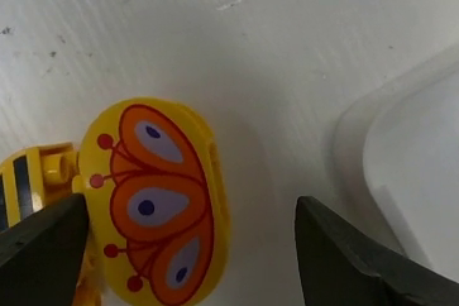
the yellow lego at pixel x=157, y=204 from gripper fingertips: 0.5in
